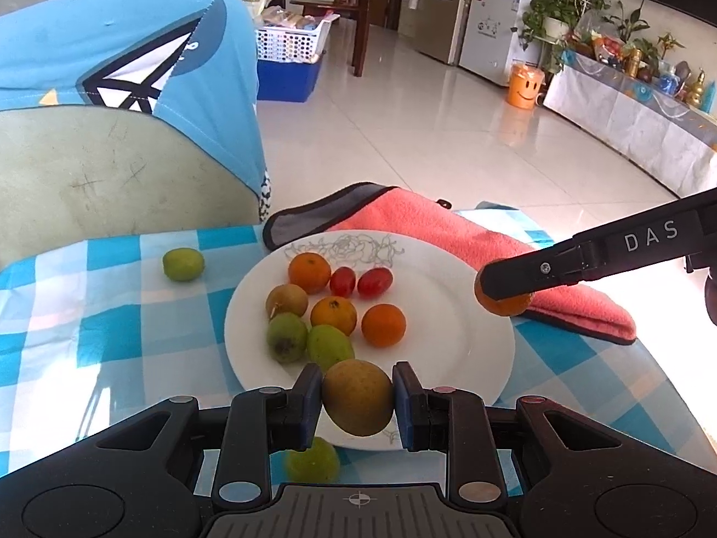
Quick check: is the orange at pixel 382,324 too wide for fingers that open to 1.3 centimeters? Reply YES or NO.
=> YES
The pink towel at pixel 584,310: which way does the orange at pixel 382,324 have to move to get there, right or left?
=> Right
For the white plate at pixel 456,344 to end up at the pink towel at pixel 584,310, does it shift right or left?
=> Right
